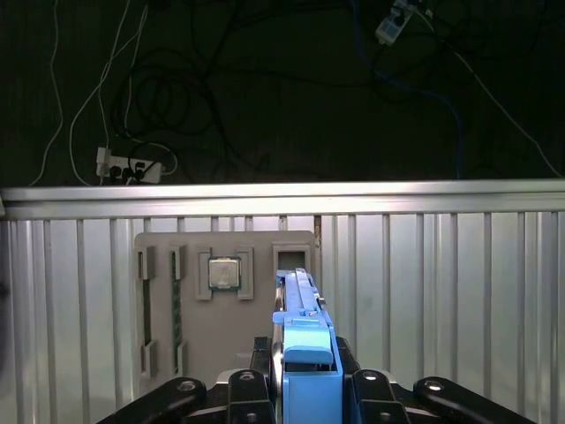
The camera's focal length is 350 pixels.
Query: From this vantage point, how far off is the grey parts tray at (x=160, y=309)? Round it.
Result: 40cm
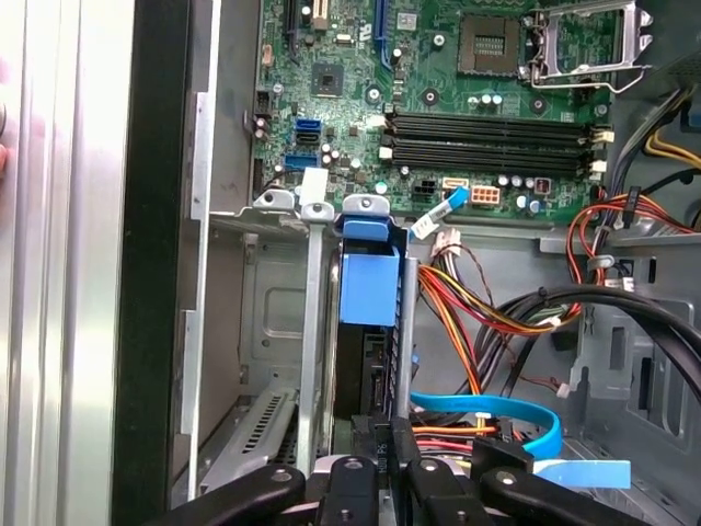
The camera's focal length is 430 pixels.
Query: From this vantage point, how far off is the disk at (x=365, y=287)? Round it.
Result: 16cm
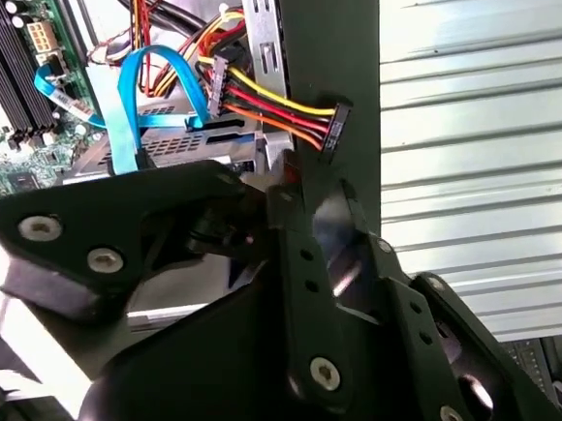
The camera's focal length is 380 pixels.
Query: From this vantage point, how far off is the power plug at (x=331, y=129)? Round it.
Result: 14cm
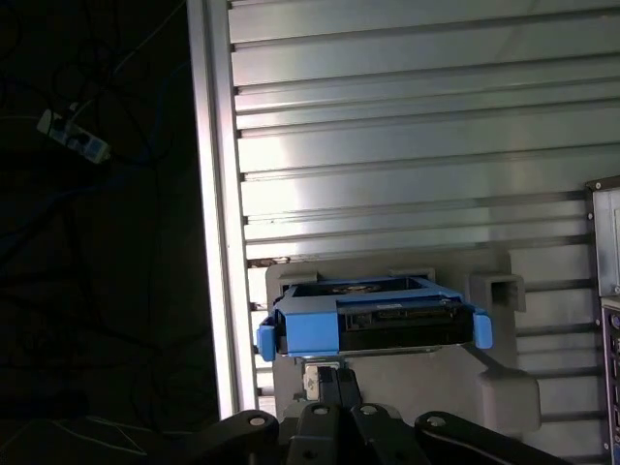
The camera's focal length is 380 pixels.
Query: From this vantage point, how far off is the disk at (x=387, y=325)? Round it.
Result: 19cm
